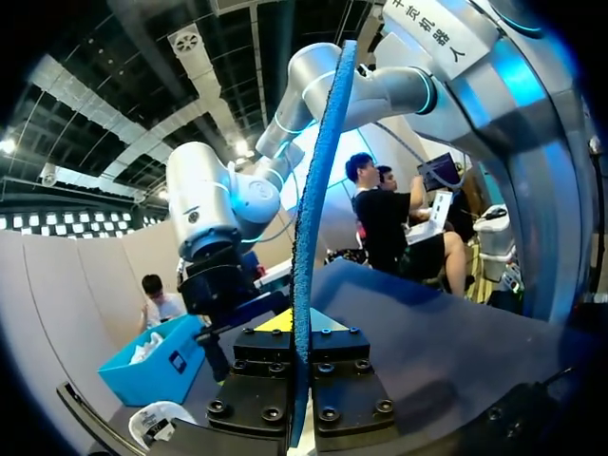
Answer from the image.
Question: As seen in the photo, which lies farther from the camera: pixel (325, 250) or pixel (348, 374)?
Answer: pixel (325, 250)

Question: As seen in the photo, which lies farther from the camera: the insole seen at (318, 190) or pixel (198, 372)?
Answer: pixel (198, 372)

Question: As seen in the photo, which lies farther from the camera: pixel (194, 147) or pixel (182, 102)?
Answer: pixel (182, 102)

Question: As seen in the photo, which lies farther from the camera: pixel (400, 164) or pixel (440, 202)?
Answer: pixel (400, 164)

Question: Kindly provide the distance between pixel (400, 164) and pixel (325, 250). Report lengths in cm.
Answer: 143.5

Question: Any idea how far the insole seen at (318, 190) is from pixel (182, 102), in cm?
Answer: 481.0

